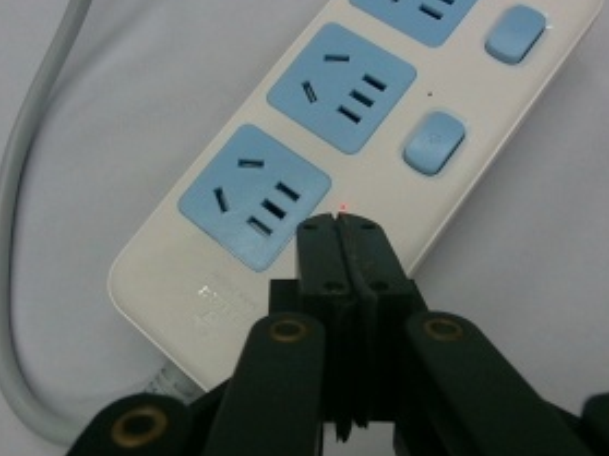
<question>What's the depth of the surface at 164,70 in this frame? (in inches) Number only.</question>
<answer>7.4</answer>
<question>In this picture, how far from the camera is the surface at 551,208? (in inches) Number only.</question>
<answer>6.1</answer>
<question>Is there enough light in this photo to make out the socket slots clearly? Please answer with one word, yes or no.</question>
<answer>Yes</answer>
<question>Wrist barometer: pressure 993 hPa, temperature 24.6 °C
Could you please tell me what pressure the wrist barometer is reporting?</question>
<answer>The wrist barometer is reporting a pressure of 993 hPa.</answer>
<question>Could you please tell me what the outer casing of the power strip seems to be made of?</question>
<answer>Hard, smooth plastic</answer>
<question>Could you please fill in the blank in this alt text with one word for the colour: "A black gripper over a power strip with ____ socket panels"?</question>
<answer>Blue</answer>
<question>Now find how far the small red light at 428,94 is from the surface at 319,116. (in inches) Number only.</question>
<answer>1.3</answer>
<question>Which is nearest the camera out of the surface at 182,164 and the small red light at 428,94?</question>
<answer>small red light at 428,94</answer>
